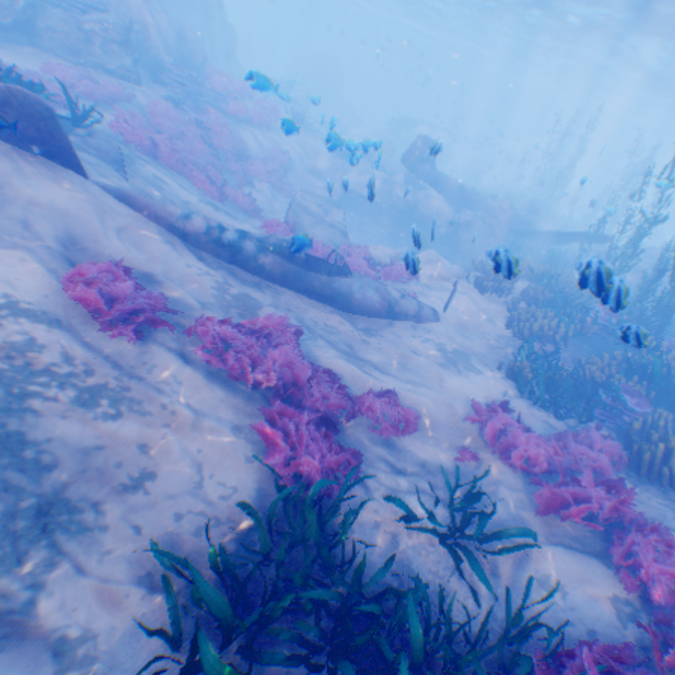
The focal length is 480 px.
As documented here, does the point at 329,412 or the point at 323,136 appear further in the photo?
the point at 323,136

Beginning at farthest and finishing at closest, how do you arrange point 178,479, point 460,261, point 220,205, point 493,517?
1. point 460,261
2. point 220,205
3. point 493,517
4. point 178,479

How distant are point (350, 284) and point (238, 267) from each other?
8.67 feet

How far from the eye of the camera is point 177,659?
4460 mm

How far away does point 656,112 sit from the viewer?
49385 millimetres

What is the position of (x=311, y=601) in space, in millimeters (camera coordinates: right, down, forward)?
(-258, 2875, 5321)

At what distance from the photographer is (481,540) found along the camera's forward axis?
6.63 metres

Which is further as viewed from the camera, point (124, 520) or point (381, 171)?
point (381, 171)

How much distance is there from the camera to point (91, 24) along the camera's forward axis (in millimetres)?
17707

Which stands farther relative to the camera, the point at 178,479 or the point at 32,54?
the point at 32,54

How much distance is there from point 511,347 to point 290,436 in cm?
854

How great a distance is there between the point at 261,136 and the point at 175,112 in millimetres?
6202

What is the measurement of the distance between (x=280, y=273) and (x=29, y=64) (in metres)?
12.5

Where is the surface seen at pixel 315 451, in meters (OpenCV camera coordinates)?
(-0.25, 1.50, 6.42)

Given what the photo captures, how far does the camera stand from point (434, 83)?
202 ft

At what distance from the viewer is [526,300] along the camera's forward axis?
15381 millimetres

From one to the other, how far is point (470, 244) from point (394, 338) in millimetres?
13245

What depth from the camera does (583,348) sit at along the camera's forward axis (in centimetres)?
1332

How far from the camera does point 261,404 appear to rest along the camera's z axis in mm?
7660

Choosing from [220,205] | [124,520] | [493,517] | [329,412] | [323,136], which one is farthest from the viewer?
[323,136]

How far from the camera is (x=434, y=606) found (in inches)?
223

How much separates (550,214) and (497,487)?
30.1 m

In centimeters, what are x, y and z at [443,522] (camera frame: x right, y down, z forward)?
(156, 266, 684)
